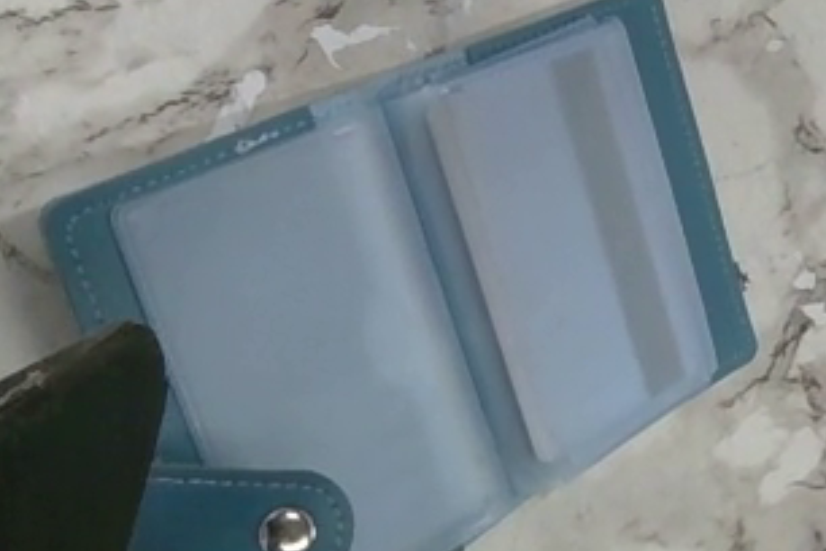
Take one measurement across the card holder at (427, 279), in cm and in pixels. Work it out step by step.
True size ≈ 10.1 cm
Edges: (321, 98), (488, 526)
Size in pixels = √((488 − 321)² + (526 − 98)²) = 459 px
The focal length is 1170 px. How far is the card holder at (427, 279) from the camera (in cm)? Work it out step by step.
Distance from the camera = focal length × true size ÷ size in pixels = 1170 × 10.1 ÷ 459 = 25.7 cm
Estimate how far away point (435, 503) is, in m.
0.252
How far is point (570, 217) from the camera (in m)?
0.271
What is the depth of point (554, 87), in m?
0.269
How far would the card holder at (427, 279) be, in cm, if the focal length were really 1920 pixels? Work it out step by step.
Distance from the camera = focal length × true size ÷ size in pixels = 1920 × 10.1 ÷ 459 = 42.2 cm
